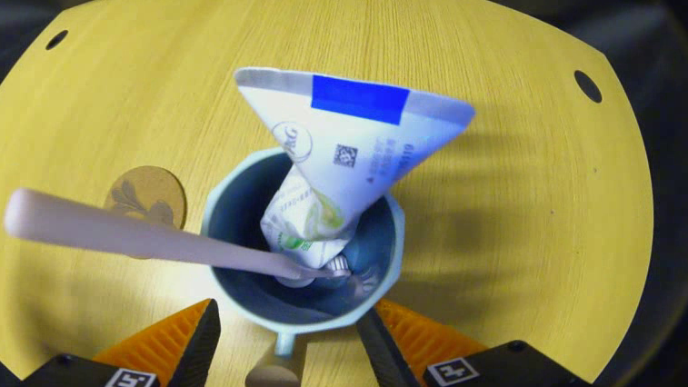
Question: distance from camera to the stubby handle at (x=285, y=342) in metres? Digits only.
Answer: 0.100

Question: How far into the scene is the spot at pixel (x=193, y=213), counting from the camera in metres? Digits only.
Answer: 0.195

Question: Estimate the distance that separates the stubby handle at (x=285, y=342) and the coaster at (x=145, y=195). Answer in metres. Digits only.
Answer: 0.175

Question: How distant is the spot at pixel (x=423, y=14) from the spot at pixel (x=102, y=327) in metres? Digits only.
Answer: 0.492

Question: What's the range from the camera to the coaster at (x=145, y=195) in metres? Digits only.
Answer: 0.191

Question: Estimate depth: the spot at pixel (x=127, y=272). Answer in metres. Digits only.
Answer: 0.177

